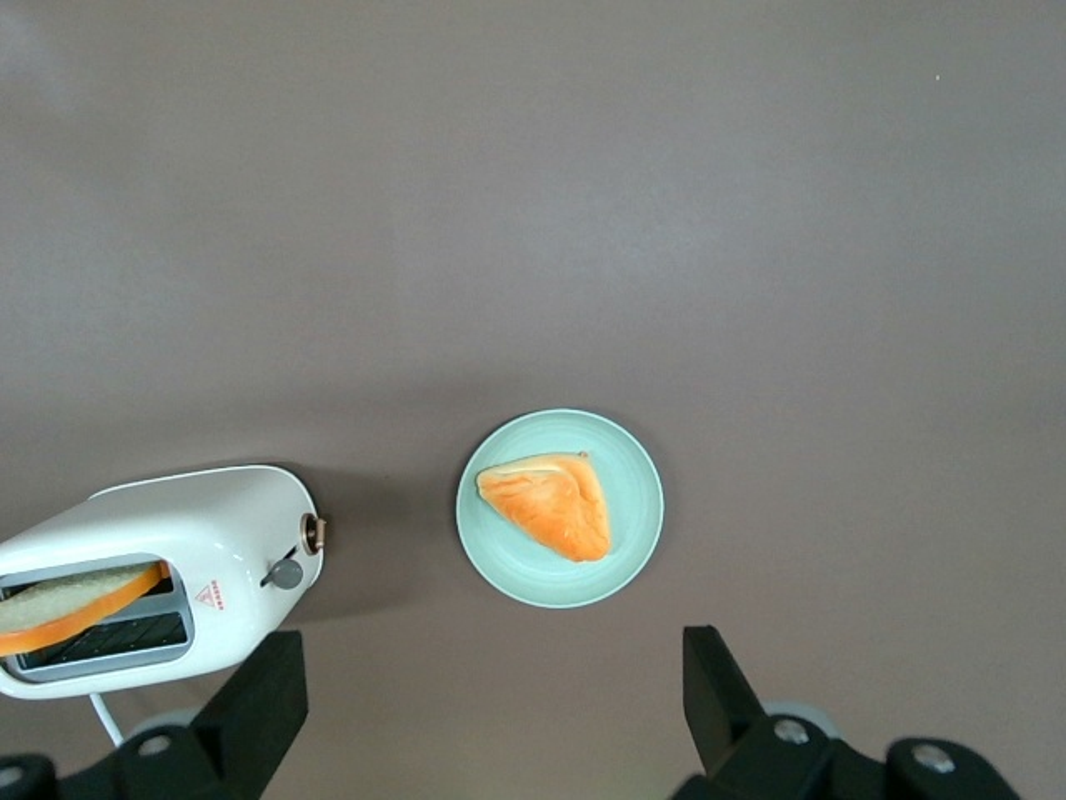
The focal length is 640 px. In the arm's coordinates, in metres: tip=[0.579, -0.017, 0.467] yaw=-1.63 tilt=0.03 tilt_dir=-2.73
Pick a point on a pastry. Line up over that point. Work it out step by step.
Pastry: pixel (550, 505)
Spot straight below the gripper: (525, 381)
Error right in the image ≈ 0.021 m
Error up in the image ≈ -0.111 m
Image right, in the arm's axes = (cos(yaw), sin(yaw)) = (cos(-1.63), sin(-1.63)) = (-0.059, -0.998)
Image up, in the arm's axes = (-sin(yaw), cos(yaw)) = (0.998, -0.059)
Move = error right × image right + error up × image up = 0.021 × (-0.059, -0.998) + (-0.111) × (0.998, -0.059) = (-0.112, -0.014) m
New position = tip + move = (0.579, -0.017) + (-0.112, -0.014) = (0.467, -0.031) m
Distance to move = √((-0.112)² + (-0.014)²) = 0.113 m
Lined up to begin with (within 0.02 m)? 0.113 ≥ 0.02, so no
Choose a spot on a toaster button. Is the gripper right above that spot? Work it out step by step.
Toaster button: pixel (283, 574)
Spot straight below the gripper: (525, 381)
Error right in the image ≈ -0.192 m
Error up in the image ≈ -0.131 m
Image right, in the arm's axes = (cos(yaw), sin(yaw)) = (cos(-1.63), sin(-1.63)) = (-0.059, -0.998)
Image up, in the arm's axes = (-sin(yaw), cos(yaw)) = (0.998, -0.059)
Move = error right × image right + error up × image up = -0.192 × (-0.059, -0.998) + (-0.131) × (0.998, -0.059) = (-0.119, 0.199) m
New position = tip + move = (0.579, -0.017) + (-0.119, 0.199) = (0.460, 0.182) m
Distance to move = √((-0.119)² + 0.199²) = 0.232 m
Lined up (within 0.02 m)? 0.232 ≥ 0.02, so no
